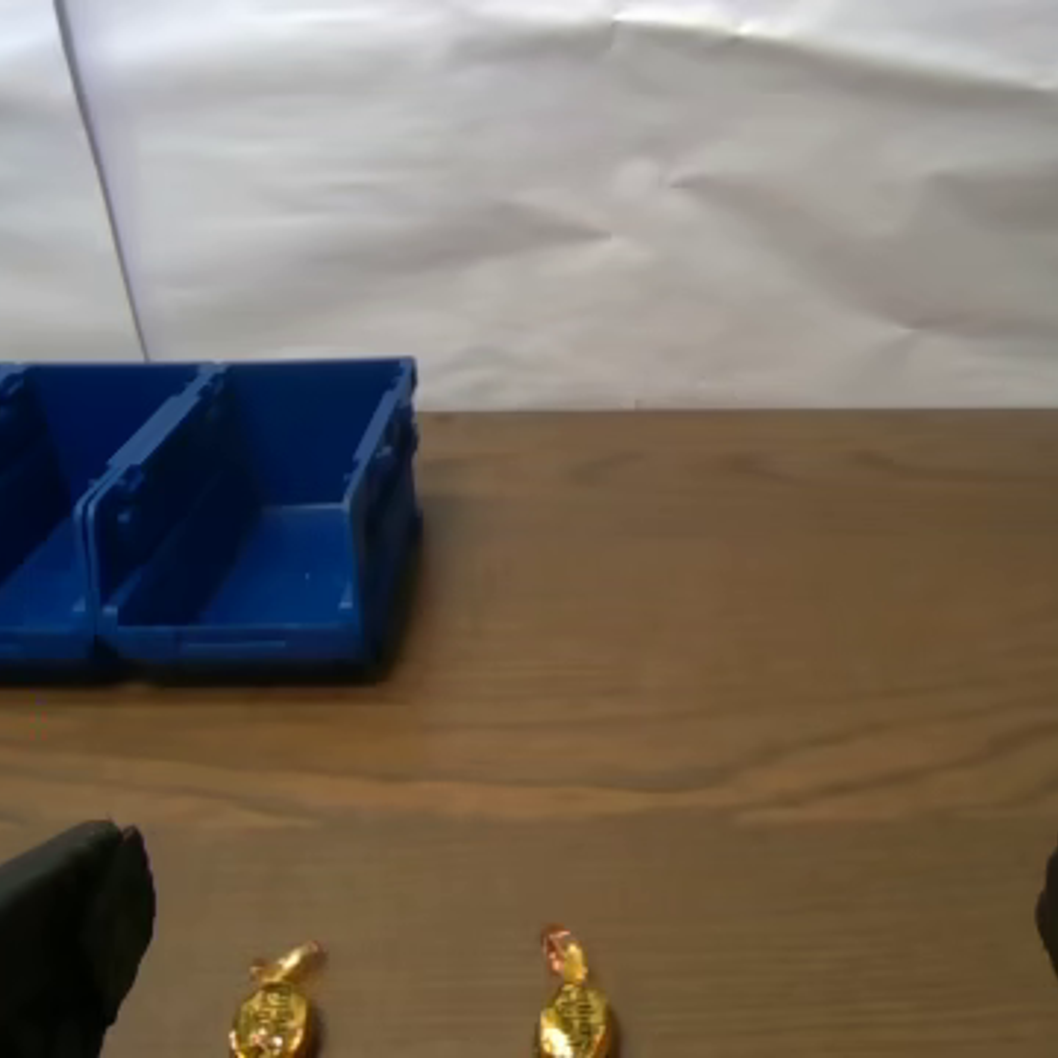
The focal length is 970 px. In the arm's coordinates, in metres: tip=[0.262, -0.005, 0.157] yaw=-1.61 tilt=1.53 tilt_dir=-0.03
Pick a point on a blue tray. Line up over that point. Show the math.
Blue tray: at (57, 630)
Spot straight below the gripper: below the picture
Error right in the picture ≈ -0.212 m
Error up in the picture ≈ 0.215 m
Picture right, in the arm's axes = (cos(yaw), sin(yaw)) = (cos(-1.61), sin(-1.61)) = (-0.039, -0.999)
Picture up, in the arm's axes = (-sin(yaw), cos(yaw)) = (0.999, -0.039)
Move = error right × picture right + error up × picture up = -0.212 × (-0.039, -0.999) + 0.215 × (0.999, -0.039) = (0.223, 0.203) m
New position = tip + move = (0.262, -0.005) + (0.223, 0.203) = (0.485, 0.198) m
Distance to move = √(0.223² + 0.203²) = 0.302 m
Lined up before moving (within 0.02 m)? 0.302 ≥ 0.02, so no
